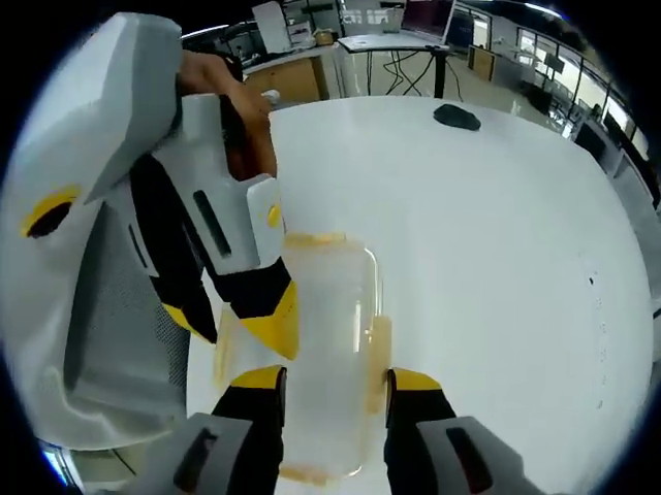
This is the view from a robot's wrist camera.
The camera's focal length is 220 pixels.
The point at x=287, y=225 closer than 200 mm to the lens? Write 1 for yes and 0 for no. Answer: 0
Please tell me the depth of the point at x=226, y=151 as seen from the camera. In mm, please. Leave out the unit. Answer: 62
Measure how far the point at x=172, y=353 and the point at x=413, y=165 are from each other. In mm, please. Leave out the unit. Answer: 432
